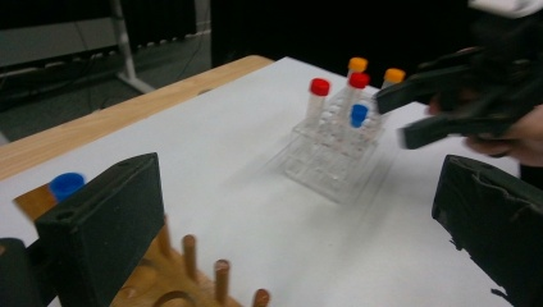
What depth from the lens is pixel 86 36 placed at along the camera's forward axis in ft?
4.92

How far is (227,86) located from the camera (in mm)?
533

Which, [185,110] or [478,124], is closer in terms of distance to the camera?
[478,124]

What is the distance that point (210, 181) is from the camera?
334mm

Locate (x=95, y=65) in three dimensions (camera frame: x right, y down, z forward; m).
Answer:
(-1.224, -0.614, 1.918)

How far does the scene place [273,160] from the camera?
377 mm

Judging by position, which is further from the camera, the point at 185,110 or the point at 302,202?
the point at 185,110

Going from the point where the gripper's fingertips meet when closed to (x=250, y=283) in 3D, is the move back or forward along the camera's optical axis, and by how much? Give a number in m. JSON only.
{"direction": "forward", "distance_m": 0.129}

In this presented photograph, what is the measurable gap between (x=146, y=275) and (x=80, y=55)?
221.3 centimetres

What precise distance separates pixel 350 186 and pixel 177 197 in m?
0.21

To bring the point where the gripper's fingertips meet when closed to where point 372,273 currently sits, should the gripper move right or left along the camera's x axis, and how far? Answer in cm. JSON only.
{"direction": "right", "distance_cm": 8.6}

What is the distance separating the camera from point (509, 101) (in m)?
0.22

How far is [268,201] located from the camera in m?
0.32

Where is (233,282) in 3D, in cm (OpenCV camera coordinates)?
(-3.3, 11.2, 24.2)

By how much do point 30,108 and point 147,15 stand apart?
1125mm

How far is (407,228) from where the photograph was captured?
1.018 feet

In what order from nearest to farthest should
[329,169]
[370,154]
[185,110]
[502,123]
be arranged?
[502,123] < [329,169] < [370,154] < [185,110]

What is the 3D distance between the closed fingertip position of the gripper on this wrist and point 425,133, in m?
0.17

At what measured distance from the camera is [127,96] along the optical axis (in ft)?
5.42

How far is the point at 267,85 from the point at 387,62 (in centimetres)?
60.6

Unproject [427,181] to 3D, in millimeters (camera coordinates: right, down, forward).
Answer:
(213, 37, 379)

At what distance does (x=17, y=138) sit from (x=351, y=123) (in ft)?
5.23

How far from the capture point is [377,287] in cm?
25.2

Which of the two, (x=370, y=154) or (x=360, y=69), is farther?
(x=370, y=154)

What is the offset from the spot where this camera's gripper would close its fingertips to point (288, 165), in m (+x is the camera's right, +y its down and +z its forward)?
(0.013, 0.008, 0.258)

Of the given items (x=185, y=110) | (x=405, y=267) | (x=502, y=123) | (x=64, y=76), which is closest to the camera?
(x=502, y=123)

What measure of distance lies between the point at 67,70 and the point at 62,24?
1.741ft
